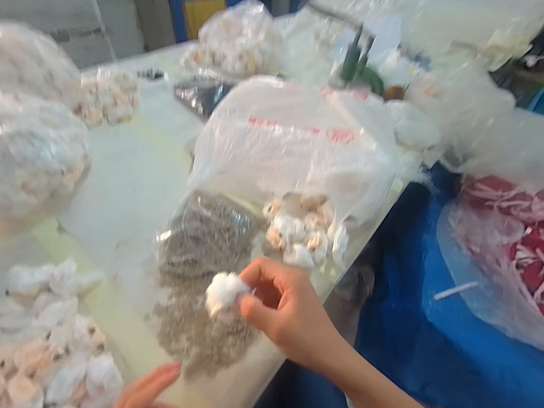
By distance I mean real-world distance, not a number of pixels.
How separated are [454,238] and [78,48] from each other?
220.3 cm

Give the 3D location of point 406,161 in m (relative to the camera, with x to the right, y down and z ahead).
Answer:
(0.365, -0.115, 0.699)

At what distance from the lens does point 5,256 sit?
449 mm

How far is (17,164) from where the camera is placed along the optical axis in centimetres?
45.2

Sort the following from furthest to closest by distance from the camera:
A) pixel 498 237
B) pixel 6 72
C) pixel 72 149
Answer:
pixel 498 237, pixel 6 72, pixel 72 149

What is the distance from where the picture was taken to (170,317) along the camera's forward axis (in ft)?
1.33

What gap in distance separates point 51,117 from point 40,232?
0.764 feet

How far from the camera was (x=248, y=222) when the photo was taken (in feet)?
1.60

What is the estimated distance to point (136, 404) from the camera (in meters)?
0.25

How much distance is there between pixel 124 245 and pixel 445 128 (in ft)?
2.91

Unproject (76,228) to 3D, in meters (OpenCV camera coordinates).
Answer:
(-0.381, 0.048, 0.501)

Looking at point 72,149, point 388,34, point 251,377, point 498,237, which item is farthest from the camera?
point 388,34

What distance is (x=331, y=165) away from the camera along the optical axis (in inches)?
20.06

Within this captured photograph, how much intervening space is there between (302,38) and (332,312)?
4.315 feet

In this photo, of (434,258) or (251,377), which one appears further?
(434,258)

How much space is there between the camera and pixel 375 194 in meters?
0.51

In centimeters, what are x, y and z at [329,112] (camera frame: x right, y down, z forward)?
(14.0, -22.3, 62.7)

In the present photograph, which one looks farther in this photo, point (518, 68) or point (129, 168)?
point (518, 68)

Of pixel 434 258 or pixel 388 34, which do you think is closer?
pixel 434 258

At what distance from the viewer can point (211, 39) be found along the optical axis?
1.02m

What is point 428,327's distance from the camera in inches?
24.51

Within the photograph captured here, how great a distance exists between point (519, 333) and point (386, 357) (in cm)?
33.7

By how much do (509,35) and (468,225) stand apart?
1.09m
